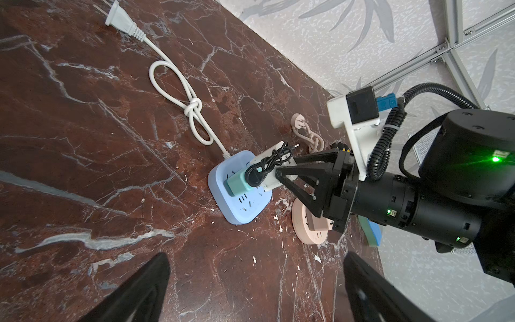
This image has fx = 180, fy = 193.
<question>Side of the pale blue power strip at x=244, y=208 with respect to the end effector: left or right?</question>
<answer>Left</answer>
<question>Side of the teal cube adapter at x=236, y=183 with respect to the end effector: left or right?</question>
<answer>Left</answer>
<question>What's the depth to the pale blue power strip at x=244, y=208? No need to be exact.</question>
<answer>Approx. 0.28 m</answer>
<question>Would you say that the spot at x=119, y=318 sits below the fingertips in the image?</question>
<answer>Yes</answer>
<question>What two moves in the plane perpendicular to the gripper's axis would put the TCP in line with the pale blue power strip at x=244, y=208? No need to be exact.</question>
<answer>Left: 0.02 m / down: 0.10 m</answer>
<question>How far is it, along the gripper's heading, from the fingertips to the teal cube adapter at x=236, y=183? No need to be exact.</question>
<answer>Approx. 0.14 m</answer>
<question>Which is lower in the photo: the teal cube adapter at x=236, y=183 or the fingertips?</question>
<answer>The fingertips</answer>
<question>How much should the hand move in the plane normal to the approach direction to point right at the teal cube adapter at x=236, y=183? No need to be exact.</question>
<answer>Left: 0.03 m / down: 0.05 m</answer>
